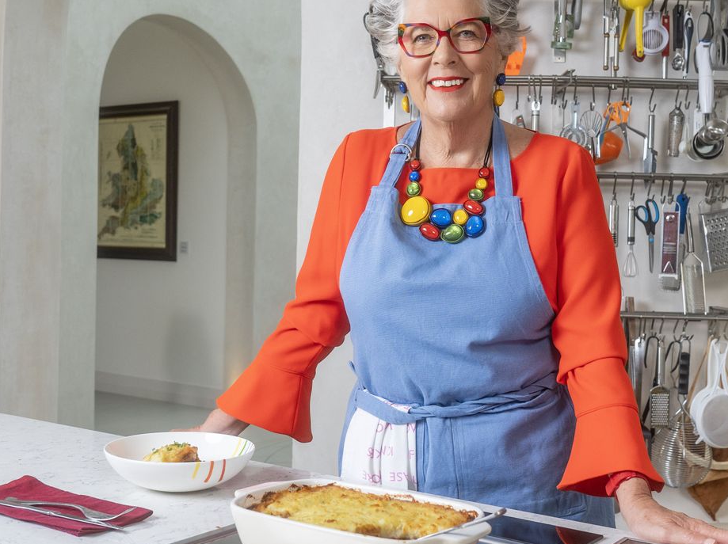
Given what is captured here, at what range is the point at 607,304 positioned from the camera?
142 centimetres

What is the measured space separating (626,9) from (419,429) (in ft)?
5.73

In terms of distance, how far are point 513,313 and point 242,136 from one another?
17.9 feet

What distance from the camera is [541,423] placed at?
1.46 m

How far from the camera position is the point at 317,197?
280 centimetres

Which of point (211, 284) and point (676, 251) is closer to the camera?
point (676, 251)

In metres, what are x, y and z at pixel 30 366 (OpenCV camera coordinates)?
(-1.42, 0.40, 3.89)

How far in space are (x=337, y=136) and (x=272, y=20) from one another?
3869mm

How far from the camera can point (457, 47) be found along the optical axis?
4.68 ft

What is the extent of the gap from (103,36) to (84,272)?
1375 mm

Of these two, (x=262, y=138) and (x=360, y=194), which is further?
(x=262, y=138)

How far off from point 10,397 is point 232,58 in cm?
316

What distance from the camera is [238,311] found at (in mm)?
6827

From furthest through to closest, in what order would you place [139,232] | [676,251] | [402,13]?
[139,232] > [676,251] > [402,13]

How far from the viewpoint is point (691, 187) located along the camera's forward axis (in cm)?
278

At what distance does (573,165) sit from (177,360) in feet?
19.8

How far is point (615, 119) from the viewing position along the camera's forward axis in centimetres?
276

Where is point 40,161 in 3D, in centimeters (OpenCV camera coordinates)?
(-138, -47, 388)

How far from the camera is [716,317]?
2.64 m

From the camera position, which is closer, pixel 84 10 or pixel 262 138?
pixel 84 10

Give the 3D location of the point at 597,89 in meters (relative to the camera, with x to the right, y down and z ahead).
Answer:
(0.71, -0.56, 2.80)

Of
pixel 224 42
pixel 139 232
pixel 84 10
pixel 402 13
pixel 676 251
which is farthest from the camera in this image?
pixel 139 232

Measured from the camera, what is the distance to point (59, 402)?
5.09 m
